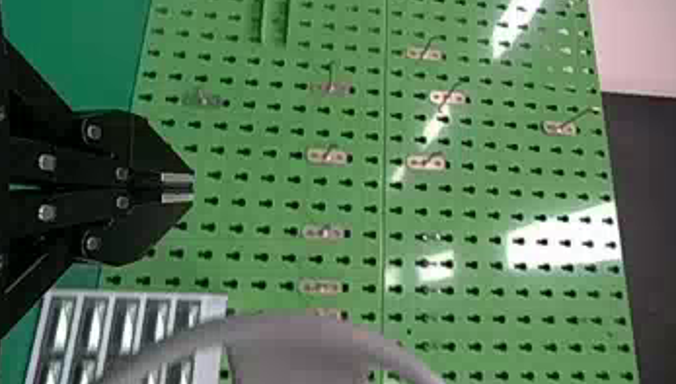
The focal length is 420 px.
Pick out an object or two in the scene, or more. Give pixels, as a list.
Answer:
- wheel (299, 359)

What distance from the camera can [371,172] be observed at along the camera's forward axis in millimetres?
828

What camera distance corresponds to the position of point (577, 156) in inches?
34.18

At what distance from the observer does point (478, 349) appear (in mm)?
772

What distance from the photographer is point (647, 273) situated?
2.877 ft

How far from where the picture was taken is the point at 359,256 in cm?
78.6

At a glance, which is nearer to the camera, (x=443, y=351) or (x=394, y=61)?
(x=443, y=351)

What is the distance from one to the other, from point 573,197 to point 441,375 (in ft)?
1.477

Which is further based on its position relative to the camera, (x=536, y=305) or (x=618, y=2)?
(x=618, y=2)

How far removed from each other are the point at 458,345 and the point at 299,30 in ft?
2.327

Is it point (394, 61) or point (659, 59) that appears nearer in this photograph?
point (394, 61)

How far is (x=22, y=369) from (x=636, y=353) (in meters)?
1.069

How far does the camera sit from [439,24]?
92.4cm

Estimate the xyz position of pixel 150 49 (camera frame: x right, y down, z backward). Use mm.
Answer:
(-377, -288, -863)

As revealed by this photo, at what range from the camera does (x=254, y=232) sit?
2.573 ft

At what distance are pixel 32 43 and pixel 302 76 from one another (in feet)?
1.480

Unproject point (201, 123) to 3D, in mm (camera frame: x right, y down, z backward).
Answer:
(-264, -133, -830)

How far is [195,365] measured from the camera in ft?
1.921
